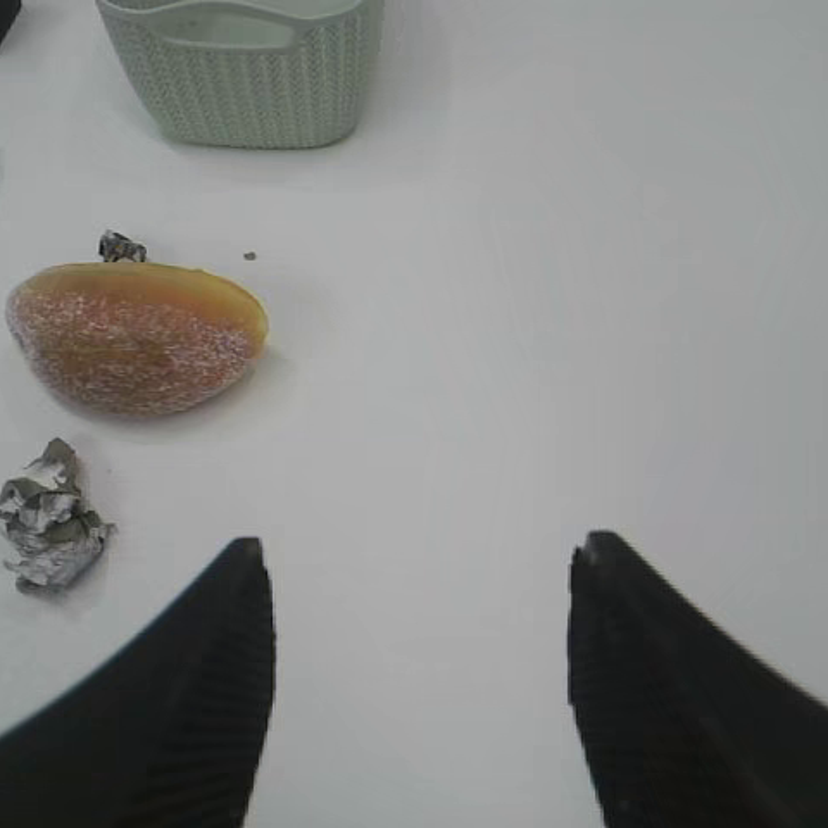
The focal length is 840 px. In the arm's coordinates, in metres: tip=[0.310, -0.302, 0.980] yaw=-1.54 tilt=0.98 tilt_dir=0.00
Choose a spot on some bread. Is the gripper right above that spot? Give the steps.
Bread: at (125, 337)
Spot straight below the gripper: (386, 768)
Offset right in the picture ≈ -0.109 m
Offset up in the picture ≈ 0.160 m
Picture right, in the arm's axes = (cos(yaw), sin(yaw)) = (cos(-1.54), sin(-1.54)) = (0.031, -1.000)
Picture up, in the arm's axes = (-sin(yaw), cos(yaw)) = (1.000, 0.031)
Move = offset right × picture right + offset up × picture up = -0.109 × (0.031, -1.000) + 0.160 × (1.000, 0.031) = (0.157, 0.114) m
New position = tip + move = (0.310, -0.302) + (0.157, 0.114) = (0.467, -0.188) m
Distance to move = √(0.157² + 0.114²) = 0.194 m
Lined up (within 0.02 m)? 0.194 ≥ 0.02, so no
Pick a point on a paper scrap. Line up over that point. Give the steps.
Paper scrap: at (45, 516)
Spot straight below the gripper: (386, 768)
Offset right in the picture ≈ -0.137 m
Offset up in the picture ≈ 0.095 m
Picture right, in the arm's axes = (cos(yaw), sin(yaw)) = (cos(-1.54), sin(-1.54)) = (0.031, -1.000)
Picture up, in the arm's axes = (-sin(yaw), cos(yaw)) = (1.000, 0.031)
Move = offset right × picture right + offset up × picture up = -0.137 × (0.031, -1.000) + 0.095 × (1.000, 0.031) = (0.091, 0.140) m
New position = tip + move = (0.310, -0.302) + (0.091, 0.140) = (0.401, -0.162) m
Distance to move = √(0.091² + 0.140²) = 0.167 m
Lined up before the move (within 0.02 m)? 0.167 ≥ 0.02, so no
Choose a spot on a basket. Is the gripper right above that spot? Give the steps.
Basket: at (228, 73)
Spot straight below the gripper: (386, 768)
Offset right in the picture ≈ -0.086 m
Offset up in the picture ≈ 0.340 m
Picture right, in the arm's axes = (cos(yaw), sin(yaw)) = (cos(-1.54), sin(-1.54)) = (0.031, -1.000)
Picture up, in the arm's axes = (-sin(yaw), cos(yaw)) = (1.000, 0.031)
Move = offset right × picture right + offset up × picture up = -0.086 × (0.031, -1.000) + 0.340 × (1.000, 0.031) = (0.337, 0.097) m
New position = tip + move = (0.310, -0.302) + (0.337, 0.097) = (0.647, -0.205) m
Distance to move = √(0.337² + 0.097²) = 0.351 m
Lined up (within 0.02 m)? 0.351 ≥ 0.02, so no
